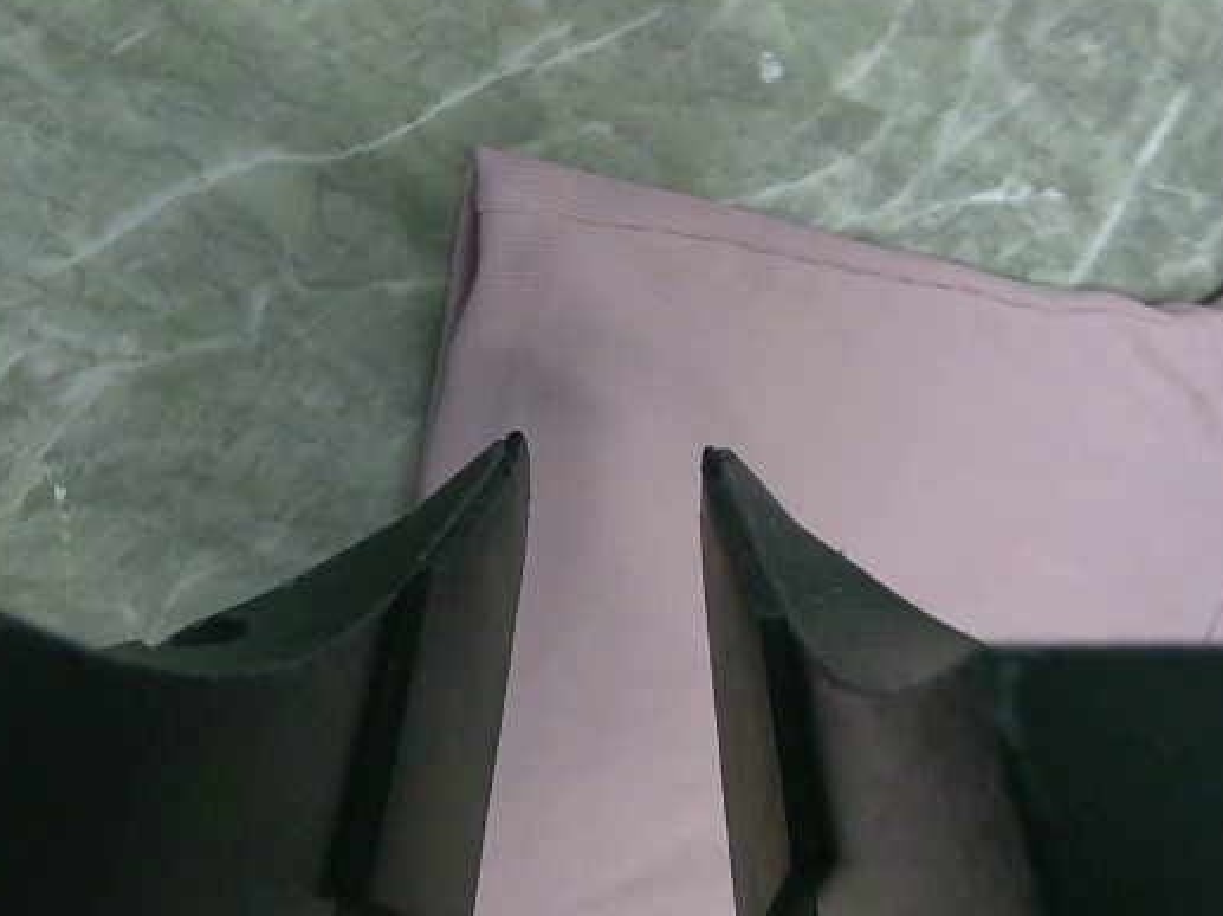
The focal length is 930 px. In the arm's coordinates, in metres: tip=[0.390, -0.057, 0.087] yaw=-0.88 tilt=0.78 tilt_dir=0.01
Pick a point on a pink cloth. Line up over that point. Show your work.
Pink cloth: at (1049, 465)
Spot straight below the gripper: (457, 349)
Gap right in the image ~ 0.219 m
Gap up in the image ~ -0.076 m
Image right, in the arm's axes = (cos(yaw), sin(yaw)) = (cos(-0.88), sin(-0.88)) = (0.637, -0.771)
Image up, in the arm's axes = (-sin(yaw), cos(yaw)) = (0.771, 0.637)
Move = gap right * image right + gap up * image up = 0.219 * (0.637, -0.771) + (-0.076) * (0.771, 0.637) = (0.081, -0.217) m
New position = tip + move = (0.390, -0.057) + (0.081, -0.217) = (0.471, -0.274) m
Distance to move = sqrt(0.081**2 + (-0.217)**2) = 0.232 m
Lined up to begin with (within 0.02 m)? 0.232 >= 0.02, so no
